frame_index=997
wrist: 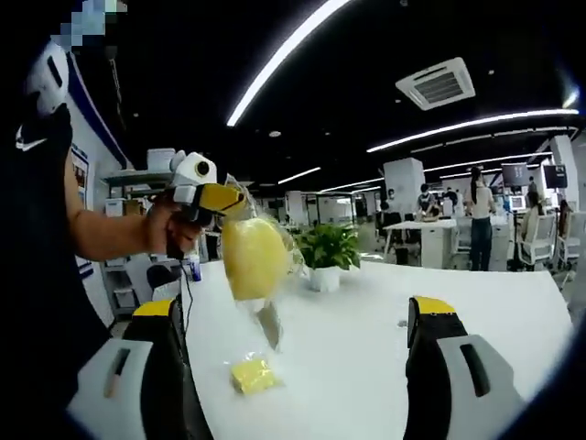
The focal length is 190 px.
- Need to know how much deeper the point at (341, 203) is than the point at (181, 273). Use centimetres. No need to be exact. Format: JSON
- {"value_cm": 416}
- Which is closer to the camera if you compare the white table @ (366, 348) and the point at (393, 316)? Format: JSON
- {"value": "white table @ (366, 348)"}
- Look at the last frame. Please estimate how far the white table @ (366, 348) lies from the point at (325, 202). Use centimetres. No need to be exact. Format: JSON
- {"value_cm": 528}
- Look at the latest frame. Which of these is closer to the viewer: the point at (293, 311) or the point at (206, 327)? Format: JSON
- {"value": "point at (206, 327)"}
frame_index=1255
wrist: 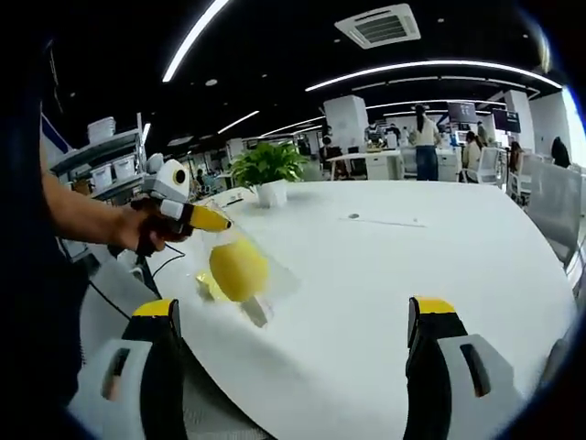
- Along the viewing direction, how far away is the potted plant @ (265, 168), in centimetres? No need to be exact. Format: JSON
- {"value_cm": 86}
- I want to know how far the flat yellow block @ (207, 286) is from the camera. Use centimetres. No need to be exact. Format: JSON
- {"value_cm": 35}
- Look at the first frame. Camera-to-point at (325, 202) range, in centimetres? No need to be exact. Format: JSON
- {"value_cm": 558}
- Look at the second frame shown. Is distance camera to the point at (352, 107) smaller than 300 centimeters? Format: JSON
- {"value": false}
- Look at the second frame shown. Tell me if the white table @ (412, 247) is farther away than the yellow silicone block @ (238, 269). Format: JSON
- {"value": true}
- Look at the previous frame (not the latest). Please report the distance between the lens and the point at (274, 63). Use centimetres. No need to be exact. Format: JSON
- {"value_cm": 152}
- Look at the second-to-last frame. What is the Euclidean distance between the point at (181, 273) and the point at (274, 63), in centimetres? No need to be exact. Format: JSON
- {"value_cm": 217}
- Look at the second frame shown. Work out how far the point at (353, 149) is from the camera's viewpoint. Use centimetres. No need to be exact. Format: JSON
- {"value_cm": 475}
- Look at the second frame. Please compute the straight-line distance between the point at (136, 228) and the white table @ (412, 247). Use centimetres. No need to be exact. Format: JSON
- {"value_cm": 54}
